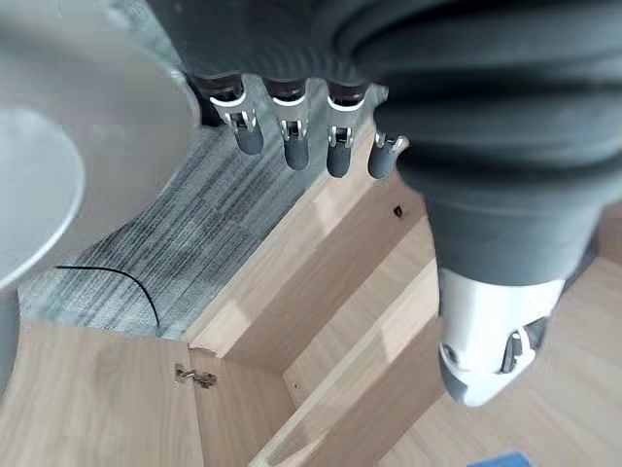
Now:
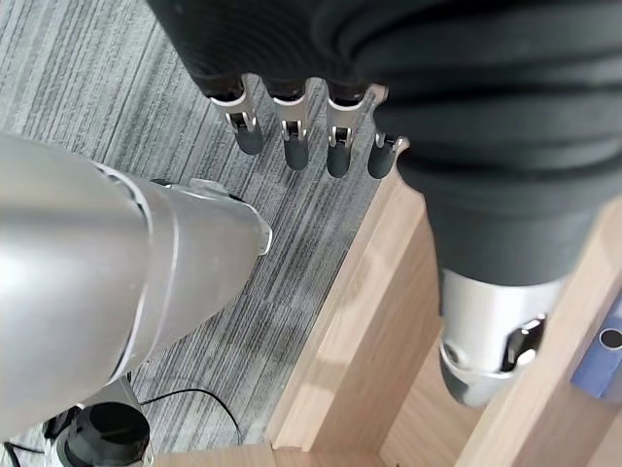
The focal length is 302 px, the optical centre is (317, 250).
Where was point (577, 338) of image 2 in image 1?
hidden
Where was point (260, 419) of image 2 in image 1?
[182, 322]
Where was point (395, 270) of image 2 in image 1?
[340, 219]
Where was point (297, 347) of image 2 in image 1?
[235, 265]
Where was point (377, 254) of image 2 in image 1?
[329, 198]
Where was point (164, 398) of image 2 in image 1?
[93, 270]
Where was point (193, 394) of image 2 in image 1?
[122, 278]
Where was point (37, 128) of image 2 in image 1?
out of view
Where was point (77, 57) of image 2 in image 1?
out of view
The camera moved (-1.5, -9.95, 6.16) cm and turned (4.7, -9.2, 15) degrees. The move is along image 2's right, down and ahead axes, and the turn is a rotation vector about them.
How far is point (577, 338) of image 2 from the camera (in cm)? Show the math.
Match in image 1: hidden, so can't triangulate
Depth by eye ≈ 39.9 cm
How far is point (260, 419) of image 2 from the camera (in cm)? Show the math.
Match in image 1: (182, 322)
Lens distortion: small
Corrected for the turn = (182, 322) rotated by (-4.7, 9.2, -15) degrees = (259, 370)
Shift in y = 370 - 419 = -49 px
Pixels from centre = 370 - 250 = 120 px
Depth = (focal length · move down - pixels from centre · move ahead) / shift = (302 · (-9.95) - 120 · 6.16) / (-49) = (-3004.9 - 739.2) / (-49) = -3744.1 / (-49) = 76.4 cm
